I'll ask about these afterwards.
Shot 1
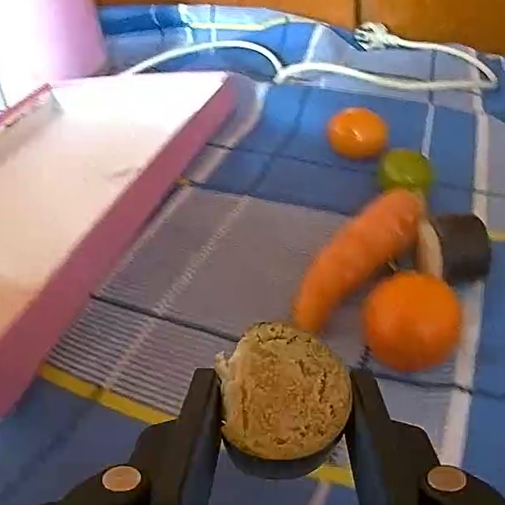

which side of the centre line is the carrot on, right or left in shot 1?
right
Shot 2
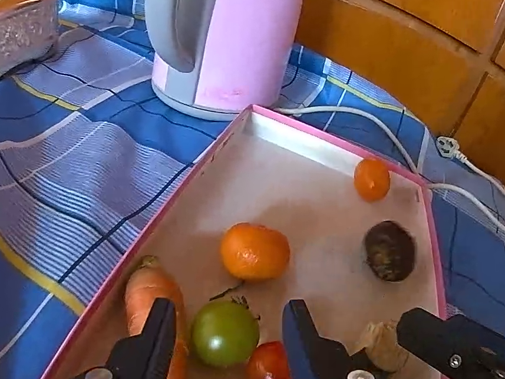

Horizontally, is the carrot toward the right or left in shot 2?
left
